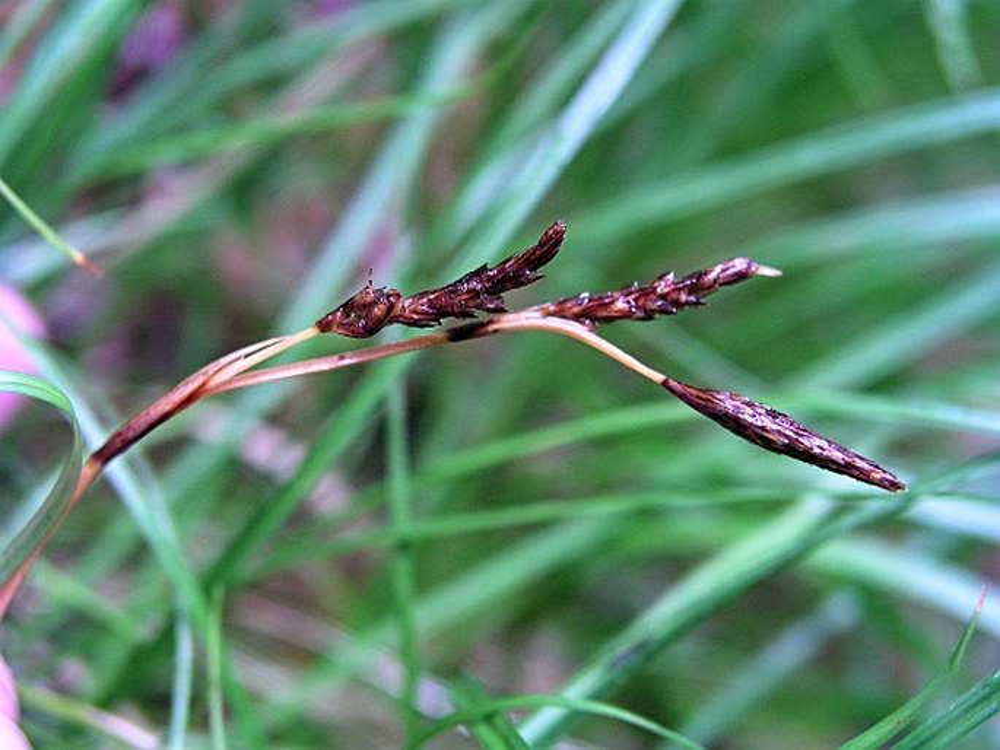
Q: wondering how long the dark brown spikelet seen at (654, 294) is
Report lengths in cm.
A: 2 cm
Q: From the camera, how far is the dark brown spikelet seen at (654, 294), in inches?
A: 6 in
